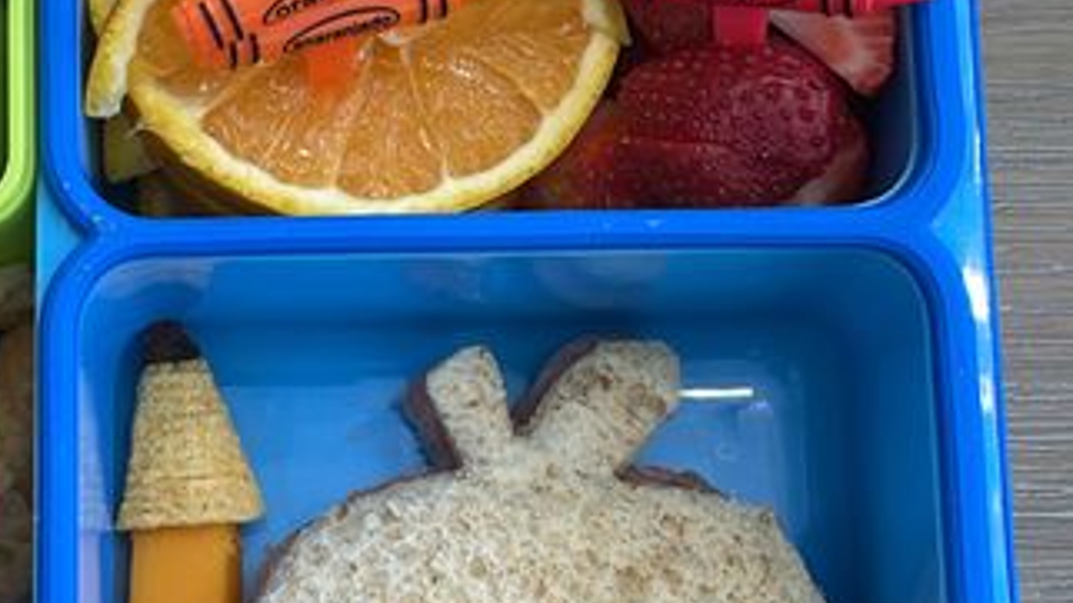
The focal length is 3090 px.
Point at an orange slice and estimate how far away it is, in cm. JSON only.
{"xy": [394, 81], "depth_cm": 47.0}
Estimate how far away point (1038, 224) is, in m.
0.486
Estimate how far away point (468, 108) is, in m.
0.467
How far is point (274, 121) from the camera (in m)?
0.466
